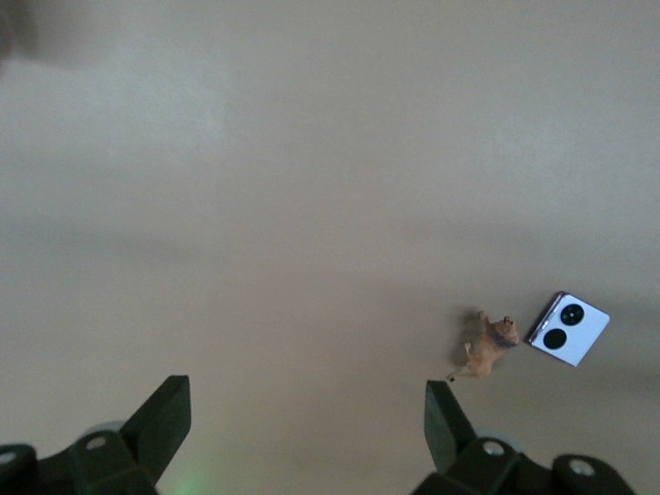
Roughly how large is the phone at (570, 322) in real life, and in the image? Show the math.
Actual size ≈ 8.5 cm
Edge pixels: (550, 354), (585, 302)
Apparent size = √((585 − 550)² + (354 − 302)²) = 63 px
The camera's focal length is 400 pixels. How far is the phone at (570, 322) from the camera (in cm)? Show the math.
Distance from the camera = focal length × actual size / apparent size = 400 × 8.5 / 63 = 54.0 cm
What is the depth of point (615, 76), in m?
0.481
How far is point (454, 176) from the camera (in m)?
0.510
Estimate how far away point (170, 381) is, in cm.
14.4
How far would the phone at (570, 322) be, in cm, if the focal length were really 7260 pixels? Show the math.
Distance from the camera = focal length × actual size / apparent size = 7260 × 8.5 / 63 = 979.5 cm
